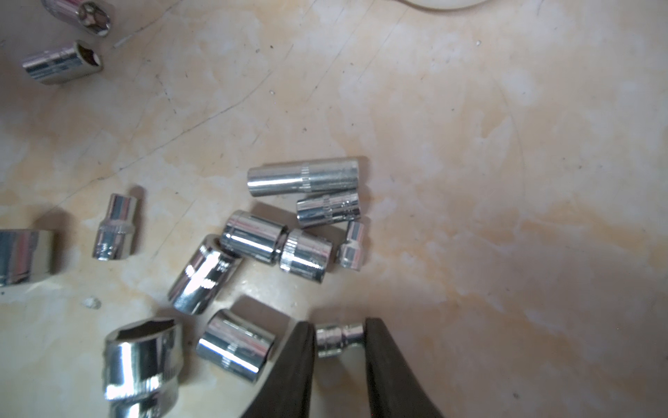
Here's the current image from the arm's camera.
How much is the width of the short socket at 212,266 (mm)? Roughly is fine.

The short socket at 212,266: about 16 mm.

Quick question, how long is the medium socket at 321,175 (mm)? Roughly is fine.

Maybe 46 mm.

Length of the short socket at 212,266 (longest side) (mm)? Roughly is fine.

I make the short socket at 212,266 about 28 mm.

What's the depth of the short socket at 212,266 in this frame (mm)? Roughly is fine.

Close to 90 mm.

If I'm looking through this camera, how far away is the medium socket at 321,175 (mm)? Roughly is fine.

Roughly 96 mm from the viewpoint.

